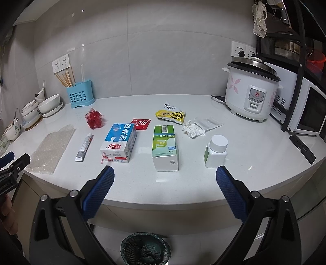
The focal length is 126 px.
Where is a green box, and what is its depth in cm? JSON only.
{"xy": [165, 148], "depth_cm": 24.7}
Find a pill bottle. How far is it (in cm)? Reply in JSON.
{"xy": [216, 152], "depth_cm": 23.4}
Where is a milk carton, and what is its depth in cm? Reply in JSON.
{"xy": [119, 142], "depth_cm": 27.5}
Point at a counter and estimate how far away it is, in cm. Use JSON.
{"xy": [183, 189], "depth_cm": 22.2}
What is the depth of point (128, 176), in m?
0.247
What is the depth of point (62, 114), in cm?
51.8
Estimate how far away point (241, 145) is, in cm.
31.6
